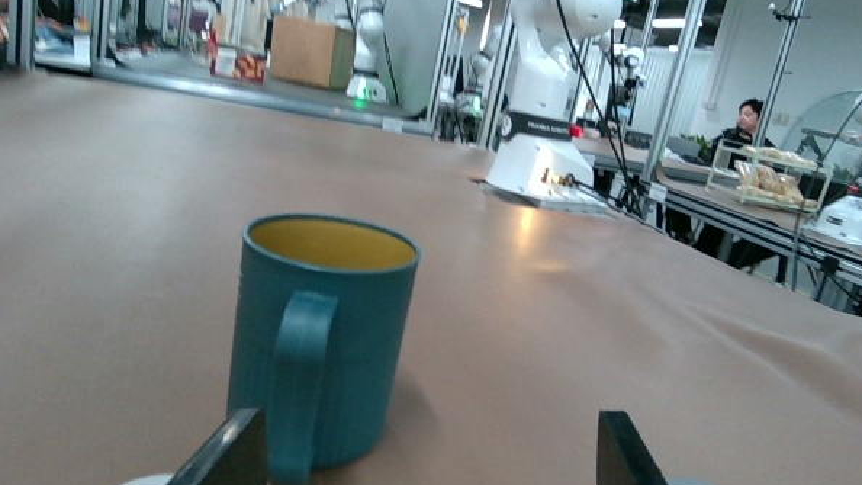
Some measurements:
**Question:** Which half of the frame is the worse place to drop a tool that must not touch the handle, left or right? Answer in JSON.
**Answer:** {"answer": "left"}

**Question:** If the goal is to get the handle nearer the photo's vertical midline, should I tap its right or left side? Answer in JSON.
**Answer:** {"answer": "left"}

